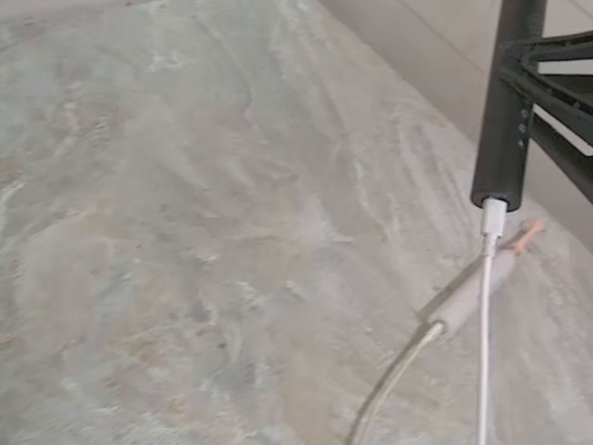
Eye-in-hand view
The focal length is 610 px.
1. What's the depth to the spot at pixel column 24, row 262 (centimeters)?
43.1 cm
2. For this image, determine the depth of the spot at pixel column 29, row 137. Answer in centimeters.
49.8 cm
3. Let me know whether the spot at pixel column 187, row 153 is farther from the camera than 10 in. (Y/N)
Y
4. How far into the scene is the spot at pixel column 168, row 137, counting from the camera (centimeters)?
54.2 cm
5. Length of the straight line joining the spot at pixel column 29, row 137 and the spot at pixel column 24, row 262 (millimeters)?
110 mm
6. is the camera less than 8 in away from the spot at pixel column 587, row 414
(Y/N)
N
